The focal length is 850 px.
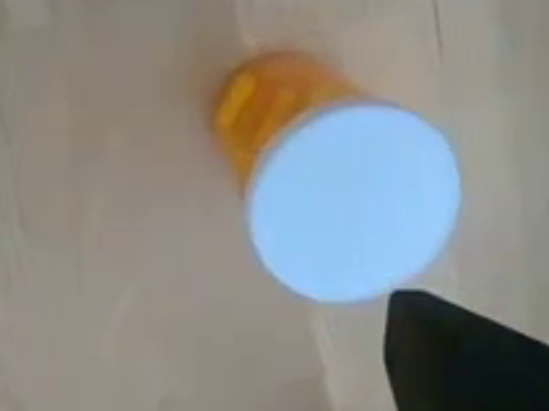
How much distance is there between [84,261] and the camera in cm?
23.3

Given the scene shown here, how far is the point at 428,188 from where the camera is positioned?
0.185 meters

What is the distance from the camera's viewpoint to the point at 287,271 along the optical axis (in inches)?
7.08

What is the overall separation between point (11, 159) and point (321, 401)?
12.0cm

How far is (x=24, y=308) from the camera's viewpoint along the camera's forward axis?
23.4 centimetres

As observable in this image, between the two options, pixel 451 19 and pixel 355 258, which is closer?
pixel 355 258

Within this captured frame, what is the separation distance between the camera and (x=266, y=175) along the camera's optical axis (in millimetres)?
176

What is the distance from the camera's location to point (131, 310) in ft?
0.792

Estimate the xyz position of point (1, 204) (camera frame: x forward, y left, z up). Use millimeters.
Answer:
(221, 75, 0)

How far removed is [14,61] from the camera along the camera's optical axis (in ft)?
0.687

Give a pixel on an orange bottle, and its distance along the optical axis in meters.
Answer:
(331, 180), 0.179 meters

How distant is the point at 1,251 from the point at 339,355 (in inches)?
4.16

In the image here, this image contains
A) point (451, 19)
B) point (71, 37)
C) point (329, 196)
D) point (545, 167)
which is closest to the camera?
point (329, 196)

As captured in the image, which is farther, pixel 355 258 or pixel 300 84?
pixel 300 84

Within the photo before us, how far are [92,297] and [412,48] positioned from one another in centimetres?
11.1

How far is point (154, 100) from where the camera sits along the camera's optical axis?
0.727 ft

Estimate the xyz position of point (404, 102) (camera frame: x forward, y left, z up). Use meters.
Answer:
(0.240, -0.034, 0.028)

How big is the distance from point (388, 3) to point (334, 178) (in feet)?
0.231
